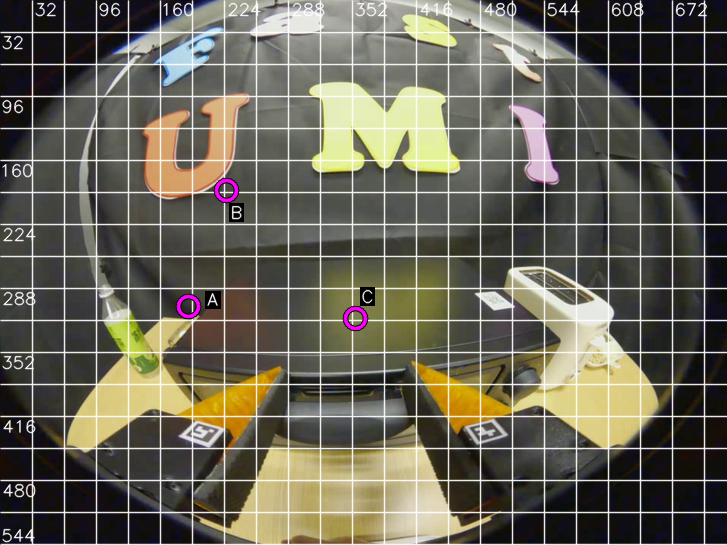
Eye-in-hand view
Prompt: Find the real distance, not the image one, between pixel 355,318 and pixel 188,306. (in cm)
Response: 54.1

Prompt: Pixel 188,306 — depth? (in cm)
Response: 51.2

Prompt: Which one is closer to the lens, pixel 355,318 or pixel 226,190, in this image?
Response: pixel 355,318

